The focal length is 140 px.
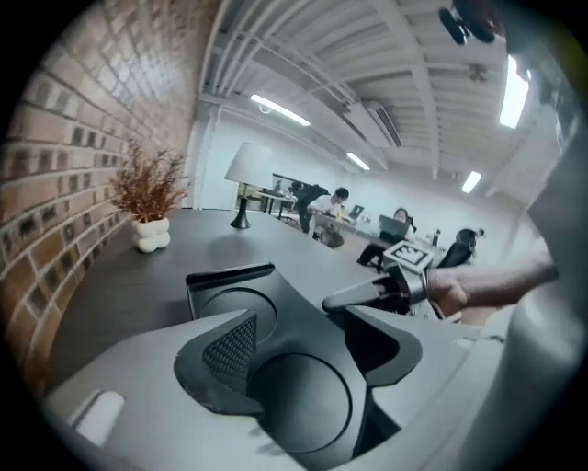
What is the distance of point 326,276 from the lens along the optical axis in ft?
1.309

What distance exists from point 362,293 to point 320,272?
238 millimetres

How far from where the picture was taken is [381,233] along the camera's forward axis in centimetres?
120.4

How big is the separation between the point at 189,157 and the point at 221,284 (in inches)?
141.70

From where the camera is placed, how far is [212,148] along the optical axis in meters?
2.539

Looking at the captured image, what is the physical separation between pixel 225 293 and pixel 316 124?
3.924m

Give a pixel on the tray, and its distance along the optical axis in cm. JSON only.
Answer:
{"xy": [231, 286], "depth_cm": 17.0}

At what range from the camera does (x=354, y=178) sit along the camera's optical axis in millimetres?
4606

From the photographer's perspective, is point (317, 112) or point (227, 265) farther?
point (317, 112)

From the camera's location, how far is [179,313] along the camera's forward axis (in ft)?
0.555

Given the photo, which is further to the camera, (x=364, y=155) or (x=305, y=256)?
(x=364, y=155)

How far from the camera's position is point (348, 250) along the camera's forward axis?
2194 mm

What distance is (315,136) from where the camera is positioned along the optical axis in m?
3.382

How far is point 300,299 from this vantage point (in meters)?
0.183

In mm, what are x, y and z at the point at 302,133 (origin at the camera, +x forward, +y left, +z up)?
(3155, -137, 2705)

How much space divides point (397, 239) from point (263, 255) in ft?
3.953

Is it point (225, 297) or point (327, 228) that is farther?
point (327, 228)

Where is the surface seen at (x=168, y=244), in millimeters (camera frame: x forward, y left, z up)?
(325, 382, -22)
